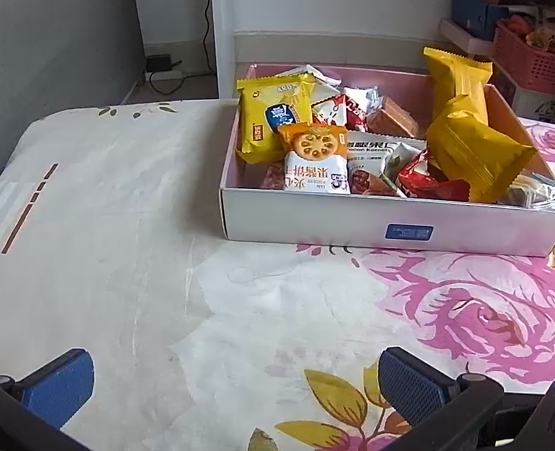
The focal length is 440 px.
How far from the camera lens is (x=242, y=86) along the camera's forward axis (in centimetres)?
36.3

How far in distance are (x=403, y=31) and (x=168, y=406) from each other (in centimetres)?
127.7

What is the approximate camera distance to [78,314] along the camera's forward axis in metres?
0.260

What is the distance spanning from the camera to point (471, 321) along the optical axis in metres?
0.257

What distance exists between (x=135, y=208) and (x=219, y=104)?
0.167 m

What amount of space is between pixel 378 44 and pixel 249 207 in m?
1.129

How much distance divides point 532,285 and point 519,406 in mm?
234

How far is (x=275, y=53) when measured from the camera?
123.9 centimetres

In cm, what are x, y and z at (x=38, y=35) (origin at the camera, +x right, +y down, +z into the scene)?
(-35.5, -29.7, 55.4)

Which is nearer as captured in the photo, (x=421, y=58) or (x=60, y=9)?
(x=60, y=9)

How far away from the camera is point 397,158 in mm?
310

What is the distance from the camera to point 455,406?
0.081m

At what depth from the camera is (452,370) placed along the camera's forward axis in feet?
0.774

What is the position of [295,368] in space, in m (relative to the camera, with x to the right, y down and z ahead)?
(0.011, 0.080, 0.240)

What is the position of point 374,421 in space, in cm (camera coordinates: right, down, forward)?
(5.4, 10.4, 21.7)

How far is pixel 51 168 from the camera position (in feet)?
1.198

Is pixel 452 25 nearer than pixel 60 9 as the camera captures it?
No

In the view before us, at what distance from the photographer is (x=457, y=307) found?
266 millimetres

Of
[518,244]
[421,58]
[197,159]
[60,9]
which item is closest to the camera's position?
[518,244]

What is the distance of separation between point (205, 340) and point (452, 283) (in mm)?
166

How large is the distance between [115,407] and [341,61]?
4.039 ft

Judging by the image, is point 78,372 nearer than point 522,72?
Yes

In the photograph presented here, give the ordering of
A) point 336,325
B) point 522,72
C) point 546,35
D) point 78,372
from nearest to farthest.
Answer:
point 78,372
point 336,325
point 546,35
point 522,72
